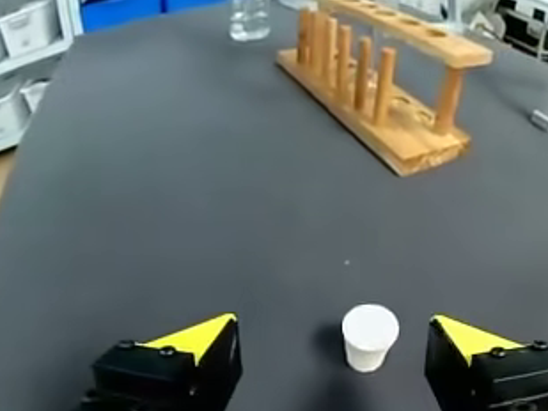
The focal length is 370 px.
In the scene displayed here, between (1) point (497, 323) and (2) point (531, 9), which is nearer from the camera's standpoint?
(1) point (497, 323)

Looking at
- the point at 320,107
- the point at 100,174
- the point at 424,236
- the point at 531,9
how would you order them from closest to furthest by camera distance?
1. the point at 424,236
2. the point at 100,174
3. the point at 320,107
4. the point at 531,9

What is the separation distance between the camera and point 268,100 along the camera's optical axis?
34.0cm

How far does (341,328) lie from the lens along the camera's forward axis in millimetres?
164

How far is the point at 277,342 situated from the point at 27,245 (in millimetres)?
184

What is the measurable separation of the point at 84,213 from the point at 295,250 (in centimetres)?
15.0

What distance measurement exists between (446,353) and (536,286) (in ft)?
0.367

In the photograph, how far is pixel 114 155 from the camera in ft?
0.951

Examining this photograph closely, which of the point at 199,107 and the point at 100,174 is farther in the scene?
the point at 199,107

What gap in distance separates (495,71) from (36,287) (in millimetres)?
511

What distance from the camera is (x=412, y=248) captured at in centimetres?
19.5

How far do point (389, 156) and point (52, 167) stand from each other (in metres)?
0.278

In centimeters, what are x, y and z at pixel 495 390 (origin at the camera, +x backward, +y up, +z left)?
(-6.4, -4.2, -4.7)

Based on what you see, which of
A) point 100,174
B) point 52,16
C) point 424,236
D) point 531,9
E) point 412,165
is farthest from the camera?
point 531,9

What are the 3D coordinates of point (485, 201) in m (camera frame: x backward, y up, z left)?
(-0.216, 0.002, -0.137)

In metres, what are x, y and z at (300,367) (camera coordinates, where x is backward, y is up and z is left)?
(-0.151, -0.070, -0.009)

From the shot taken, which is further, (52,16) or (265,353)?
(52,16)

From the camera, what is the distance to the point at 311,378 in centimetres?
14.7

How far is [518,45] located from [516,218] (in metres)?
3.463

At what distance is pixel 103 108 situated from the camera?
0.361m

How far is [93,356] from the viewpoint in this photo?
15.8cm

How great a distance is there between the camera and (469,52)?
19.5 cm

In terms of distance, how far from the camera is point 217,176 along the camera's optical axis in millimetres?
257
